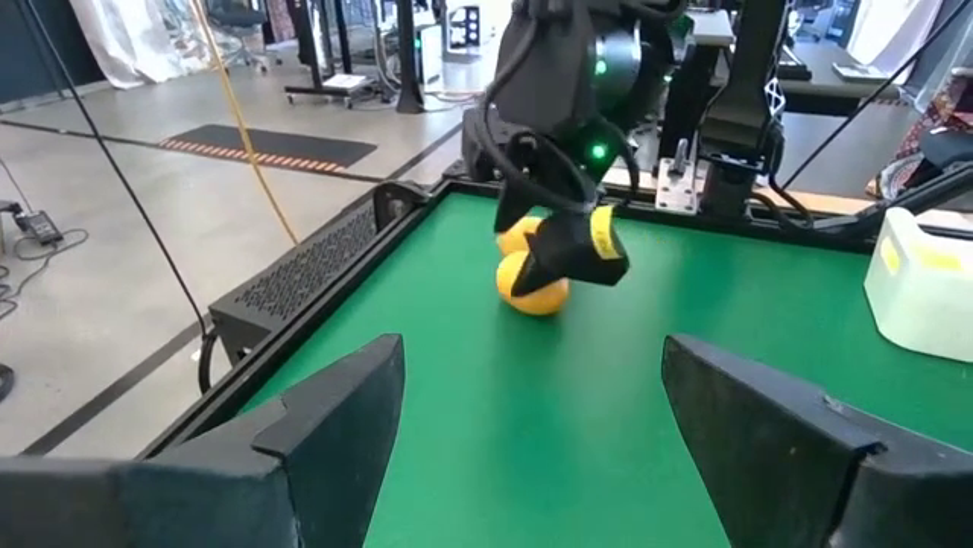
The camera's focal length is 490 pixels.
Q: Should the hand be moved left or right to match up with the yellow fruit at (x=549, y=303)?
A) right
B) left
A: A)
Q: Approach-axis distance from fingertips to the yellow fruit at (x=549, y=303), please.
A) 584 mm
B) 323 mm
A: B)
